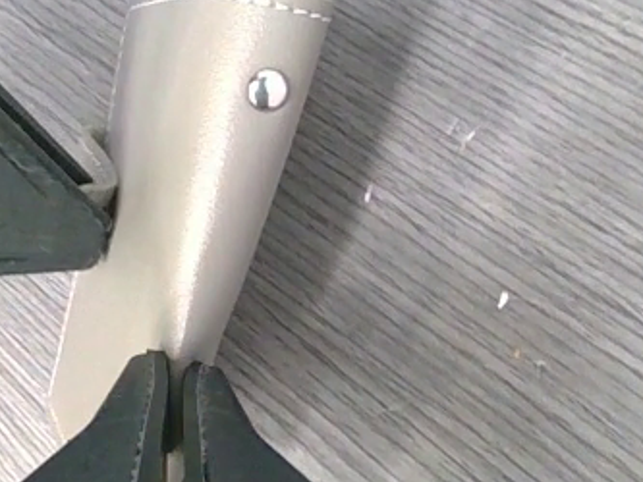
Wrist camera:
quick q: the spot at (194, 473) farther from cam than the spot at (557, 160)?
no
